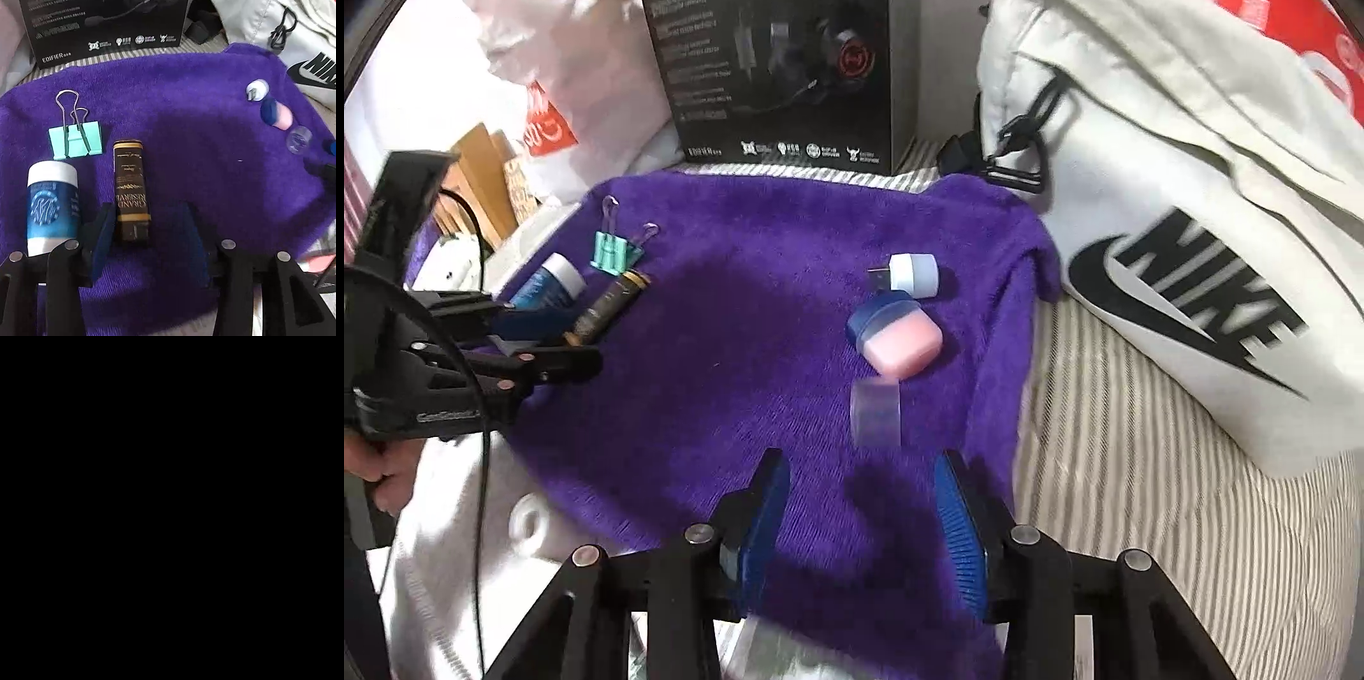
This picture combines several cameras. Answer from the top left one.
Q1. What's the grasp width for the dark gold-labelled tube at pixel (x=131, y=189)? (in cm)
A1. 2.1cm.

Q2. which of the purple towel at pixel (x=184, y=117) and the mint binder clip at pixel (x=75, y=142) does the camera see from farther away
A2. The purple towel.

Q3. What's the depth to the dark gold-labelled tube at pixel (x=131, y=189)? (in cm)
A3. 13.1cm.

